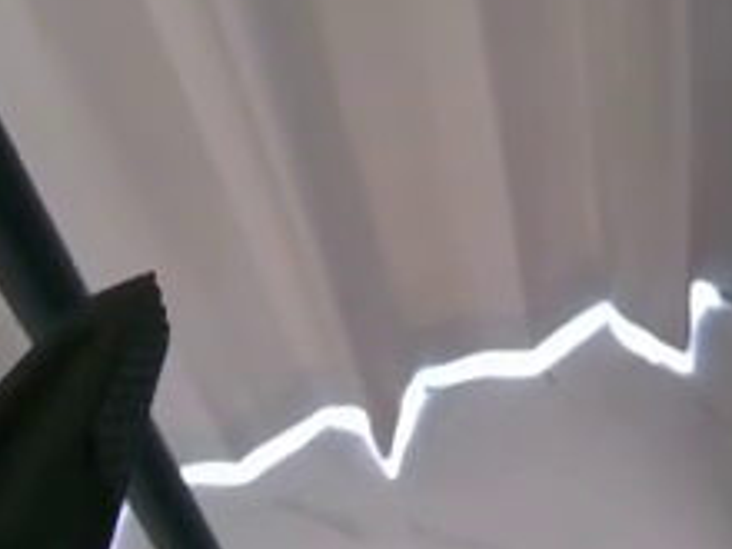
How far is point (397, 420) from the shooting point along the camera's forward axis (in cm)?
137.1

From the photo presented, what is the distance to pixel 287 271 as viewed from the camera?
1.204 meters

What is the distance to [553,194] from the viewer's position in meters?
1.277

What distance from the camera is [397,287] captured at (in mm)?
1310

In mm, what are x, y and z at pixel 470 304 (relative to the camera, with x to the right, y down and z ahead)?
(140, 39, 1365)

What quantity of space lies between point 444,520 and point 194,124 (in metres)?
0.555

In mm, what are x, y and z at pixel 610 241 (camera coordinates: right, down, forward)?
(316, -42, 1351)

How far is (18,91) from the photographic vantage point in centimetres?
101.5

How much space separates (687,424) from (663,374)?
0.276ft

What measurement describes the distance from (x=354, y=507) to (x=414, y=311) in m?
0.254

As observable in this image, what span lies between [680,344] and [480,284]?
0.288m

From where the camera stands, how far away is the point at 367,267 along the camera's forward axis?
4.069ft

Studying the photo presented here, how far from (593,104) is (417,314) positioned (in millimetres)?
342

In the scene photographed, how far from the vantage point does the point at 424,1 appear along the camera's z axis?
1069mm

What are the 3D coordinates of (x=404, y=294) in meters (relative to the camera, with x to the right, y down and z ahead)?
(0.054, 0.025, 1.322)

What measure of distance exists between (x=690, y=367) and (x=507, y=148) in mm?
411

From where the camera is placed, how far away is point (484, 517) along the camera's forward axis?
50.62 inches

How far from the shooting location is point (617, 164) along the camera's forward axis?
1261mm
